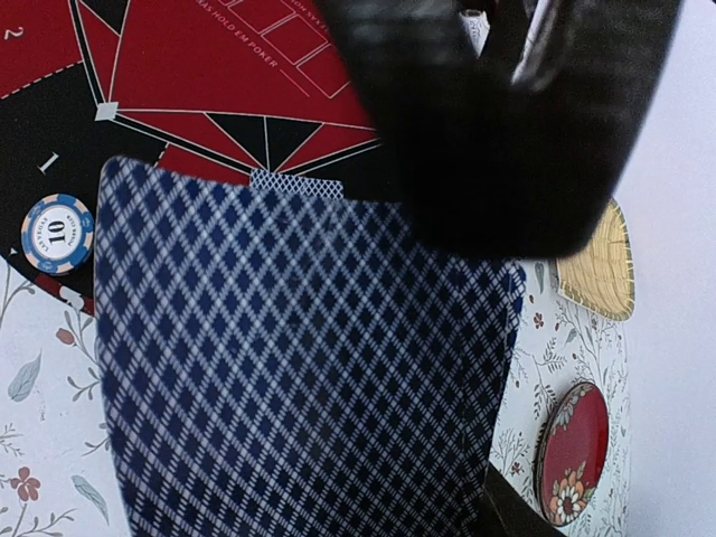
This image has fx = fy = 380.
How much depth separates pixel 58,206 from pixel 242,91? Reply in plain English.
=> My estimate is 7.7 cm.
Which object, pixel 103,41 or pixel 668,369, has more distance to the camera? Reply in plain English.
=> My answer is pixel 668,369.
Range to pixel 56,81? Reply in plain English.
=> That's 15.9 cm.
